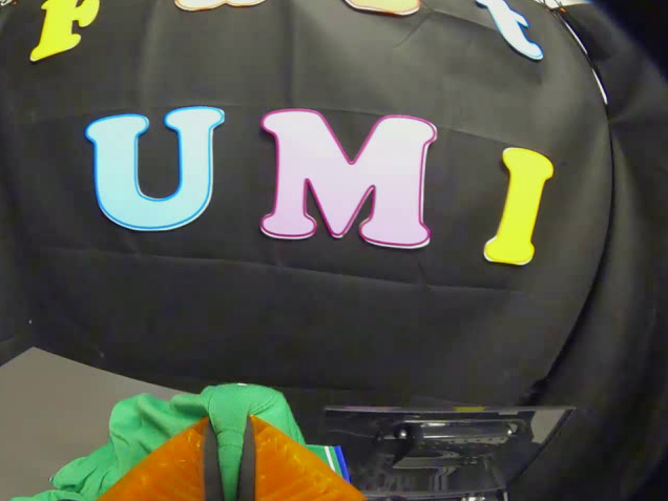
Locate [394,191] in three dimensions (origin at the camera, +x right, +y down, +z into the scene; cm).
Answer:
(13.0, -13.8, 70.2)

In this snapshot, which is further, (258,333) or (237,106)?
(258,333)

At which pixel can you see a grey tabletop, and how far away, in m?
(15, 435), 0.184 m

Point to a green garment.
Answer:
[141,445]

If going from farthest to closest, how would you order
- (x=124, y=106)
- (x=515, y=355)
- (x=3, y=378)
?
1. (x=515, y=355)
2. (x=124, y=106)
3. (x=3, y=378)

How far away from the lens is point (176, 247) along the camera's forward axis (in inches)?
27.77

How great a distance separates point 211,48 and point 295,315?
716 mm

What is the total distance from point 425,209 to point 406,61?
1.231 feet

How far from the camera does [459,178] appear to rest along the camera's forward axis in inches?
27.49

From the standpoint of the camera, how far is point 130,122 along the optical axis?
2.035 feet

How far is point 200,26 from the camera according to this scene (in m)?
0.581

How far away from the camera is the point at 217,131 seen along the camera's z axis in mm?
653

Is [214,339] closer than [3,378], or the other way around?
[3,378]

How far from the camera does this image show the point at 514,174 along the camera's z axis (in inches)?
27.46

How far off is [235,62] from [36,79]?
56.7 cm

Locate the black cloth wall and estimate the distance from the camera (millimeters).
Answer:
(288, 309), 751 millimeters

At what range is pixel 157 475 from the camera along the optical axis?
0.240ft

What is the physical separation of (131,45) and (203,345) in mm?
874

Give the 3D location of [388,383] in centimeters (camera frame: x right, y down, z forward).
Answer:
(15.5, 37.4, 80.8)

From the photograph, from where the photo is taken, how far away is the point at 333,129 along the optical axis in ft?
2.192
